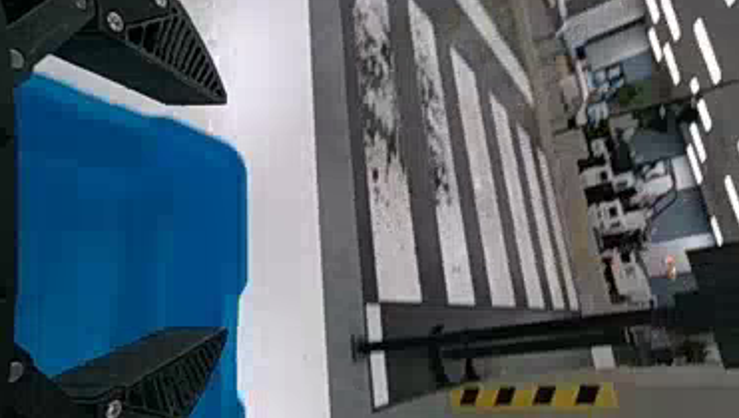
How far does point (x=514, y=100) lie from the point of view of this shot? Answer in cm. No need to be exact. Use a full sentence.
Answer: The estimated depth of point (x=514, y=100) from the camera is 538 cm.
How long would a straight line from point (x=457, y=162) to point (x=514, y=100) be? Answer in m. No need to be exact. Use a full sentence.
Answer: The segment joining point (x=457, y=162) and point (x=514, y=100) has a length of 2.68 m.
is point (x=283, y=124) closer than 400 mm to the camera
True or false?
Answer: false
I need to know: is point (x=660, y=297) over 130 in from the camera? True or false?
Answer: true
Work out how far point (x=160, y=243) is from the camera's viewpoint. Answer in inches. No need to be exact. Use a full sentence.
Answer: From the viewpoint of this photo, point (x=160, y=243) is 14 in away.
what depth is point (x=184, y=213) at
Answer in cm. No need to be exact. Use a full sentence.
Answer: Seen from the camera, point (x=184, y=213) lies at a depth of 36 cm.
